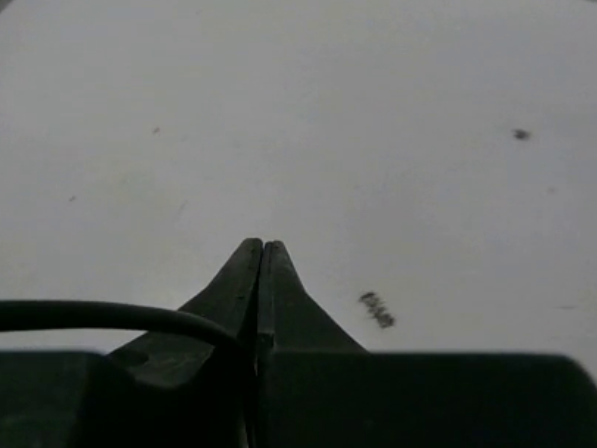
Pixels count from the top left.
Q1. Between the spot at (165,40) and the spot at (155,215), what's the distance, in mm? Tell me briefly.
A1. It comes to 194 mm.

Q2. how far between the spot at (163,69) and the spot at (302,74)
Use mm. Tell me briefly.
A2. Estimated: 136 mm.

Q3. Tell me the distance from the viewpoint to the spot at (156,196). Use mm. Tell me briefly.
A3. About 466 mm.

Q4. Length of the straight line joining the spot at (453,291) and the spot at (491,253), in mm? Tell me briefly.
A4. ~37 mm

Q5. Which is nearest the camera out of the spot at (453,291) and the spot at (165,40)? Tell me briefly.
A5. The spot at (453,291), by the look of it.

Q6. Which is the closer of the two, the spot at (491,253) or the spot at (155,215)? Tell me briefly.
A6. the spot at (491,253)

